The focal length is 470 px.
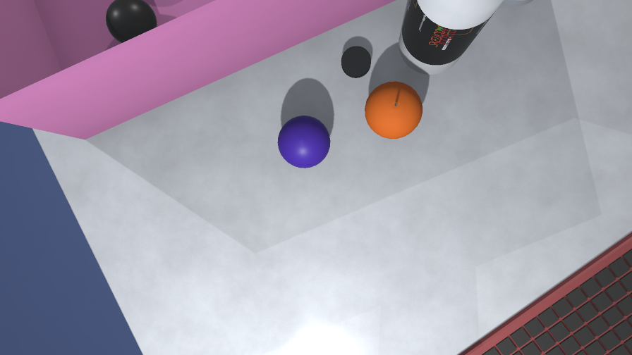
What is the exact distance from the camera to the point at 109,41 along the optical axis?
58.8 cm

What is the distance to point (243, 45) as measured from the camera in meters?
0.509

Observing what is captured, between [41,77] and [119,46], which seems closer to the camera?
[119,46]

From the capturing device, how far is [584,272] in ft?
1.712

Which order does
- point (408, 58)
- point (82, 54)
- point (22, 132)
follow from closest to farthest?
point (408, 58)
point (82, 54)
point (22, 132)

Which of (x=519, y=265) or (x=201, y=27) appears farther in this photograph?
(x=519, y=265)

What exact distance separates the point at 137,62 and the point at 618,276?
0.552 m

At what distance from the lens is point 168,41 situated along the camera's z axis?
0.431 m

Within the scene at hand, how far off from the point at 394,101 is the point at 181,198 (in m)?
0.280

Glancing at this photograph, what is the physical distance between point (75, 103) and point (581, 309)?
582 millimetres

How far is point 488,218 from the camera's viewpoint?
545mm

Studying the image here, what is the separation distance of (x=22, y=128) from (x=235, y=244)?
1.111m

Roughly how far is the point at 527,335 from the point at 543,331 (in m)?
0.019

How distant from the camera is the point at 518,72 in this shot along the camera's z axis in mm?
550

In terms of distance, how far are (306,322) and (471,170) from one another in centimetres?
26.5

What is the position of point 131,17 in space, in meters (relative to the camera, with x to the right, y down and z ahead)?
(-0.209, -0.181, 0.531)

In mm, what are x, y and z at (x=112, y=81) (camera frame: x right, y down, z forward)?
(-201, -95, 463)

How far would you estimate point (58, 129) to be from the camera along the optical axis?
0.524 meters

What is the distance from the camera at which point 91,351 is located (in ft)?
4.298

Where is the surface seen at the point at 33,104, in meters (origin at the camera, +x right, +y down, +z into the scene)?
(-0.266, -0.069, 0.442)

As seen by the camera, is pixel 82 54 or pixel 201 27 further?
pixel 82 54

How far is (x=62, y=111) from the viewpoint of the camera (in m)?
0.482

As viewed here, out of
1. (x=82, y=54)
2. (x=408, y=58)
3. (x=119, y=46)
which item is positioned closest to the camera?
(x=119, y=46)
